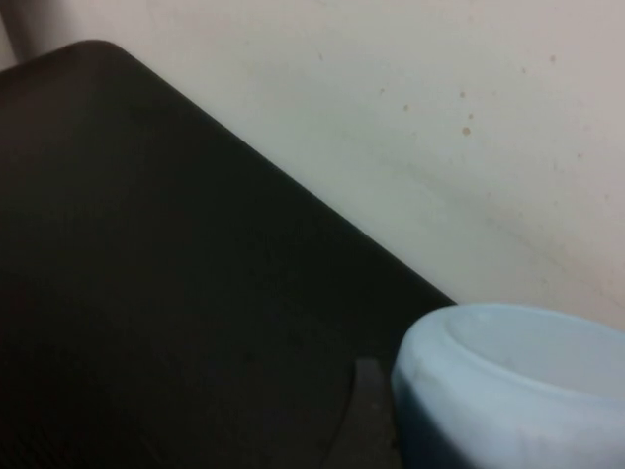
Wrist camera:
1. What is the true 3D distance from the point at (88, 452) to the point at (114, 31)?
About 347 mm.
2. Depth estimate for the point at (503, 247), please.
About 330 mm.
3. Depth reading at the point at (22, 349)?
About 337 mm.
